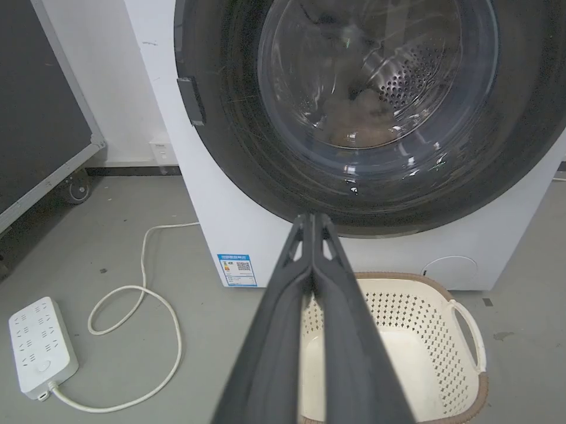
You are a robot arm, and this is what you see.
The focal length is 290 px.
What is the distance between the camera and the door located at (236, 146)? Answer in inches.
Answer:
16.9 in
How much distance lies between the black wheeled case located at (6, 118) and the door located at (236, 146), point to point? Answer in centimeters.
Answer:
80.6 cm
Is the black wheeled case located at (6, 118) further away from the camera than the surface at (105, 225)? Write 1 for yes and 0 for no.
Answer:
0
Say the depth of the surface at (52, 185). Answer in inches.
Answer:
38.4 in
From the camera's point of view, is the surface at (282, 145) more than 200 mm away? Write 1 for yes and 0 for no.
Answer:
1
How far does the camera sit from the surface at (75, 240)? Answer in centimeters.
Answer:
98.9 cm
